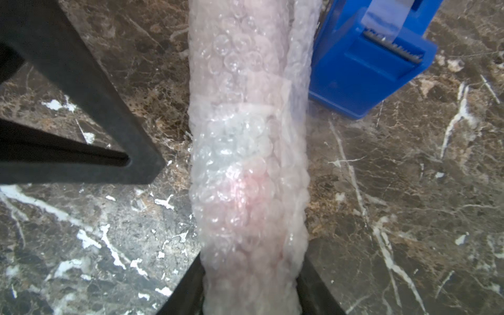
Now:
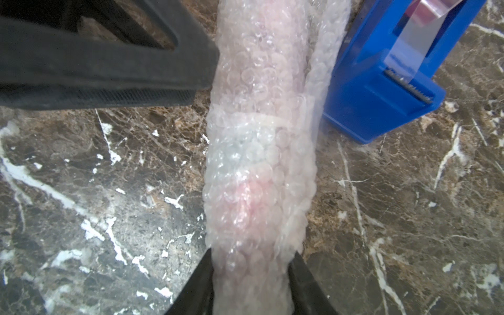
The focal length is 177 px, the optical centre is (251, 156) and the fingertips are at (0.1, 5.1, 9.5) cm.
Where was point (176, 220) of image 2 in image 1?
[168, 221]
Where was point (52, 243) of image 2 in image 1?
[52, 255]
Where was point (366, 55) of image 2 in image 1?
[344, 19]
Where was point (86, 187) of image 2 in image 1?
[77, 198]
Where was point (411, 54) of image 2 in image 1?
[394, 9]
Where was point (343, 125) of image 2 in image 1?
[332, 101]
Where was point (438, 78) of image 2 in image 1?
[438, 35]
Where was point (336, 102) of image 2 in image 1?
[320, 77]
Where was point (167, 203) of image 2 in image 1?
[158, 205]
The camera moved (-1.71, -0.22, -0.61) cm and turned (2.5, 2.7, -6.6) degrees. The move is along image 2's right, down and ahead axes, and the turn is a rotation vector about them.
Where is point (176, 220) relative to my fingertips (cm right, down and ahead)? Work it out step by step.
In image 1: (168, 221)
Lens distortion: small
Corrected for the turn = (168, 221) rotated by (-2.5, -2.7, 6.6) degrees = (148, 221)
Shift in x = 148 - 176 = -28 px
Pixels from centre = 148 - 251 = -103 px
Depth = (focal length * move right - pixels from centre * move ahead) / shift = (177 * (-1.71) - (-103) * (-0.61)) / (-28) = (-302.67 - 62.83) / (-28) = -365.5 / (-28) = 13.1 cm
Right of the camera ~ -5.6 cm
Down from the camera ~ 4.4 cm
Offset = (right, down, depth) - fingertips = (-5.6, 4.4, 13.1) - (0.1, 5.1, 9.5) = (-5.7, -0.7, 3.6) cm
Between the fingers? no
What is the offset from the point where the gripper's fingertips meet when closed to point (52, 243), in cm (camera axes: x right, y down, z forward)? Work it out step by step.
In image 1: (52, 255)
Lens distortion: small
Corrected for the turn = (52, 255) rotated by (-2.5, -2.7, 6.6) degrees = (15, 245)
Shift in x = 15 - 52 = -37 px
Pixels from centre = 15 - 251 = -236 px
Depth = (focal length * move right - pixels from centre * move ahead) / shift = (177 * (-1.71) - (-236) * (-0.61)) / (-37) = (-302.67 - 143.96) / (-37) = -446.63 / (-37) = 12.1 cm
Right of the camera ~ -13.7 cm
Down from the camera ~ 5.6 cm
Offset = (right, down, depth) - fingertips = (-13.7, 5.6, 12.1) - (0.1, 5.1, 9.5) = (-13.8, 0.5, 2.6) cm
Between the fingers? no
